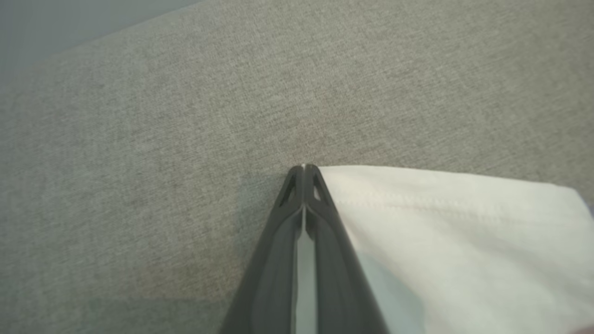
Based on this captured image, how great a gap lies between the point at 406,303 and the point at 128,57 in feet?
0.610

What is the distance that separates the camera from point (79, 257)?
0.094 metres

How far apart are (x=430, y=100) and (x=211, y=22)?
12.7cm

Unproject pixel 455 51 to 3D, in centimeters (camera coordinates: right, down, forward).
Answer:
(8.5, -5.8, 11.8)

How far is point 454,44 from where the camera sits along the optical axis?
0.391 ft

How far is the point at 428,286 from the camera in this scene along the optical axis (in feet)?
0.302

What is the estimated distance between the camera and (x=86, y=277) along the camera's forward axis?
0.092 m

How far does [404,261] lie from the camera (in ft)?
0.311

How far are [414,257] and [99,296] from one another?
13.5 cm

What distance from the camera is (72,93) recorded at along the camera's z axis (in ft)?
0.385

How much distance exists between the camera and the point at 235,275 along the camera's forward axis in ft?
0.302

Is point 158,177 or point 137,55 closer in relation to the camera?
point 158,177

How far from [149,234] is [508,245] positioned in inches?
6.21

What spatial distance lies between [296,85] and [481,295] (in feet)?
0.408

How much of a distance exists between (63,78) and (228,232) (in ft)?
0.434

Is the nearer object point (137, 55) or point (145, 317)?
point (145, 317)

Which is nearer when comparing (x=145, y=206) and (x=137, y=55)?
(x=145, y=206)

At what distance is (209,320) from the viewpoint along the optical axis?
0.089m

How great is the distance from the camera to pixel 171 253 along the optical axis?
9.4 cm

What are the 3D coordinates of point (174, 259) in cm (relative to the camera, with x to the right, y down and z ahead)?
(-5.2, 4.2, 9.4)

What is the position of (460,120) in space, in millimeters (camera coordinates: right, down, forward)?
(79, -19, 108)
